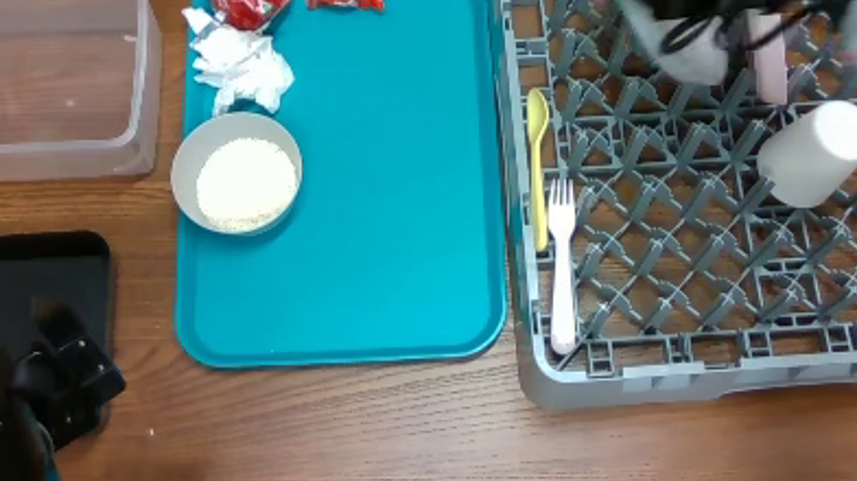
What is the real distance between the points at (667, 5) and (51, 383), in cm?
45.0
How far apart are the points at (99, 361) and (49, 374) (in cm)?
3.8
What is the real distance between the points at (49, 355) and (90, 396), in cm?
5.4
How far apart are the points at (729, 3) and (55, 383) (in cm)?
48.7
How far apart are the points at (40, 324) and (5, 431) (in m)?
0.14
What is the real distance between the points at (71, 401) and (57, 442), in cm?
2.8
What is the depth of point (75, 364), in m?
0.58
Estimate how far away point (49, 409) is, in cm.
56.4
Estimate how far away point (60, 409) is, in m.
0.57
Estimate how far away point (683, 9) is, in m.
0.67
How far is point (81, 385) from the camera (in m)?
0.59
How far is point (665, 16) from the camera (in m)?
0.67
